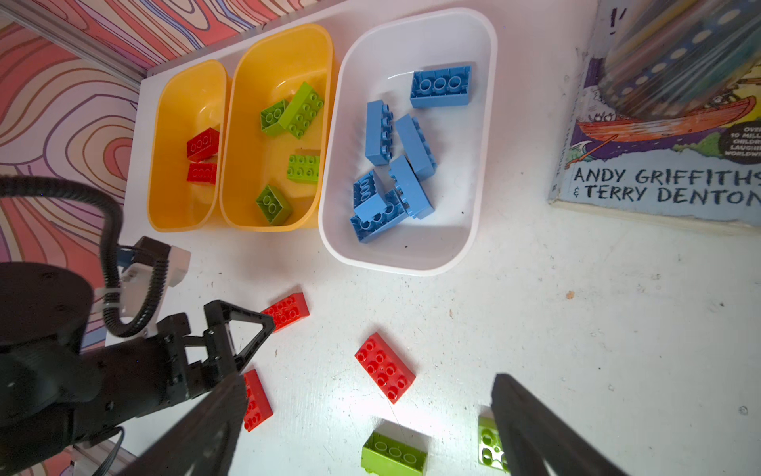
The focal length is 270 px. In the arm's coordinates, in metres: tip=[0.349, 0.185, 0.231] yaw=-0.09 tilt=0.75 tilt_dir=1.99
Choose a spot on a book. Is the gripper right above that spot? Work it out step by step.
Book: at (675, 171)
Spot straight below the gripper: (445, 319)
Error right in the image ≈ 0.186 m
Error up in the image ≈ 0.116 m
Image right, in the arm's axes = (cos(yaw), sin(yaw)) = (cos(-0.09), sin(-0.09)) = (0.996, -0.090)
Image up, in the arm's axes = (-sin(yaw), cos(yaw)) = (0.090, 0.996)
Move = error right × image right + error up × image up = 0.186 × (0.996, -0.090) + 0.116 × (0.090, 0.996) = (0.196, 0.099) m
Goal = tip + move = (0.349, 0.185) + (0.196, 0.099) = (0.545, 0.284) m
Distance to move = √(0.196² + 0.099²) = 0.220 m
Lined up (within 0.02 m)? 0.220 ≥ 0.02, so no
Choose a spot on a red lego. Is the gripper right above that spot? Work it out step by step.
Red lego: at (384, 365)
Spot straight below the gripper: (445, 319)
Error right in the image ≈ -0.065 m
Error up in the image ≈ -0.047 m
Image right, in the arm's axes = (cos(yaw), sin(yaw)) = (cos(-0.09), sin(-0.09)) = (0.996, -0.090)
Image up, in the arm's axes = (-sin(yaw), cos(yaw)) = (0.090, 0.996)
Move = error right × image right + error up × image up = -0.065 × (0.996, -0.090) + (-0.047) × (0.090, 0.996) = (-0.069, -0.041) m
Goal = tip + move = (0.349, 0.185) + (-0.069, -0.041) = (0.280, 0.144) m
Distance to move = √((-0.069)² + (-0.041)²) = 0.080 m
Lined up (within 0.02 m)? 0.080 ≥ 0.02, so no
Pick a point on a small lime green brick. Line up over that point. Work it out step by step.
Small lime green brick: at (307, 103)
Spot straight below the gripper: (445, 319)
Error right in the image ≈ -0.164 m
Error up in the image ≈ 0.265 m
Image right, in the arm's axes = (cos(yaw), sin(yaw)) = (cos(-0.09), sin(-0.09)) = (0.996, -0.090)
Image up, in the arm's axes = (-sin(yaw), cos(yaw)) = (0.090, 0.996)
Move = error right × image right + error up × image up = -0.164 × (0.996, -0.090) + 0.265 × (0.090, 0.996) = (-0.139, 0.279) m
Goal = tip + move = (0.349, 0.185) + (-0.139, 0.279) = (0.210, 0.464) m
Distance to move = √((-0.139)² + 0.279²) = 0.312 m
Already lined up (within 0.02 m)? 0.312 ≥ 0.02, so no
